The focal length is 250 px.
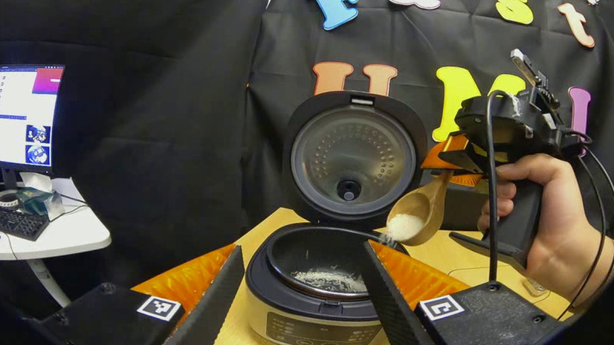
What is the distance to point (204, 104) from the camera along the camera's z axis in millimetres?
790

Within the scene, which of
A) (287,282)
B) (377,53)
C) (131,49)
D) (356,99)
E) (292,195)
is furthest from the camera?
(377,53)

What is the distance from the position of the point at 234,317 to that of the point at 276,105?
80.3 cm

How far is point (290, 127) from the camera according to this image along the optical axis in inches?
13.26

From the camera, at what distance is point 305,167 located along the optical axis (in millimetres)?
368

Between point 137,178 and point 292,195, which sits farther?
point 137,178

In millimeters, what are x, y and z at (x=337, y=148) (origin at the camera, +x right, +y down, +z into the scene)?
(46, -40, 353)

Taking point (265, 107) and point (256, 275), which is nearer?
point (256, 275)

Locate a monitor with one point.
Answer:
(7, 116)

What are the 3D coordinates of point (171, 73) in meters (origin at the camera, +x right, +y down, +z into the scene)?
(-0.459, -0.362, 0.653)

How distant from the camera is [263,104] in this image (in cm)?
90.0

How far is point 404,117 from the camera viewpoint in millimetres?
298

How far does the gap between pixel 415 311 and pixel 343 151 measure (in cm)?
29.7

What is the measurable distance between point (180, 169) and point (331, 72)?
696mm

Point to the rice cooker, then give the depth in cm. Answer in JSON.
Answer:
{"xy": [318, 319], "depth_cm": 18.4}

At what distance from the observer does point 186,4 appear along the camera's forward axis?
0.582 metres

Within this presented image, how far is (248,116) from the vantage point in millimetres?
928

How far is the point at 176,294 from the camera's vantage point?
0.275ft

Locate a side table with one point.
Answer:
[46,239]

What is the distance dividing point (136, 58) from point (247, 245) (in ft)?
2.322

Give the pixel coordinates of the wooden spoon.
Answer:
(419, 210)
